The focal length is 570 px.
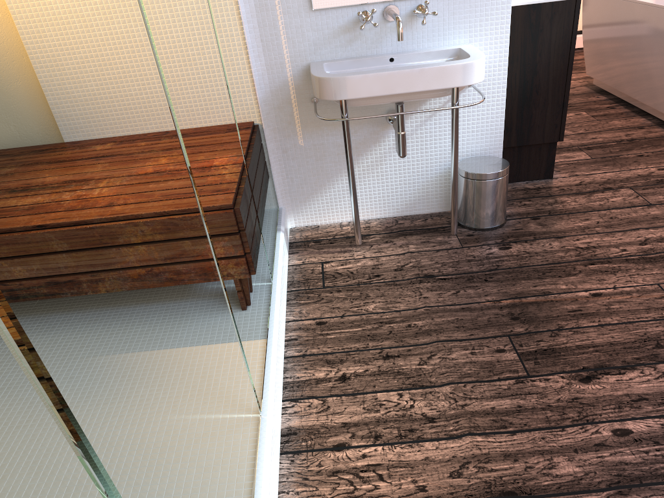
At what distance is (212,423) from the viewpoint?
3.41ft

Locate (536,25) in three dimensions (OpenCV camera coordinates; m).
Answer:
(0.91, -1.09, 2.55)

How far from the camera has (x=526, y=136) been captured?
2.83 metres

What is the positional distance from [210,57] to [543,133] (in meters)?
1.91

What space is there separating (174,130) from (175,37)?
24 cm

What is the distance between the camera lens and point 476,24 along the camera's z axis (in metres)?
2.30

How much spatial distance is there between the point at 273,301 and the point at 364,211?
35.9 inches

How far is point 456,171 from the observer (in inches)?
90.7

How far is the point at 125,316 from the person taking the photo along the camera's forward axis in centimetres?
70

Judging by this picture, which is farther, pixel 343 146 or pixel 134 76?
pixel 343 146

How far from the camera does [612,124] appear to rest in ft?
11.8

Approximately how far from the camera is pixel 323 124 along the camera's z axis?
2.50 m

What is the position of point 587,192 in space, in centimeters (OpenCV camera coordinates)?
(124, -38, 278)

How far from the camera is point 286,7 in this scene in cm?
225

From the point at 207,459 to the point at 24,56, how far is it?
69cm

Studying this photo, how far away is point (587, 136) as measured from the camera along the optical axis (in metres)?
3.45

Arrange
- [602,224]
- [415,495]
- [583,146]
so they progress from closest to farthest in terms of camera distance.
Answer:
1. [415,495]
2. [602,224]
3. [583,146]

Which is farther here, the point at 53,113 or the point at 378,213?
the point at 378,213

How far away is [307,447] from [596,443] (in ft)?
2.54

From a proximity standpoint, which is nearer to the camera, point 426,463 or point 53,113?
point 53,113

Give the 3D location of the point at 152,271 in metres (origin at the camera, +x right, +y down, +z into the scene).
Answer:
(-0.25, 0.00, 0.82)

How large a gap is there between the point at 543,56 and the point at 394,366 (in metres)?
1.68

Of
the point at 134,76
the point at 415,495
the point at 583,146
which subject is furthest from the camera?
the point at 583,146
